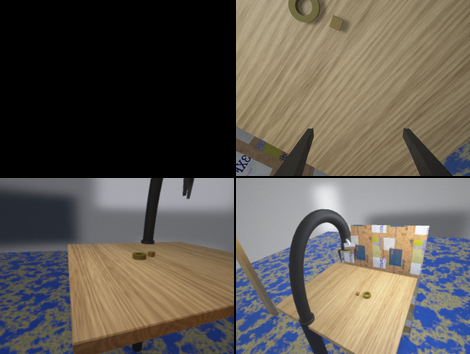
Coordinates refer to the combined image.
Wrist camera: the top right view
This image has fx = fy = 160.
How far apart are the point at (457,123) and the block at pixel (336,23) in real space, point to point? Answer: Around 41.0 cm.
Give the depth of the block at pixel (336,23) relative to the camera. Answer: About 32.1 cm from the camera.
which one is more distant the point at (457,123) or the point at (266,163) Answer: My answer is the point at (266,163).
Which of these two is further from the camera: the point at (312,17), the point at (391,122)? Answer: Farther: the point at (391,122)
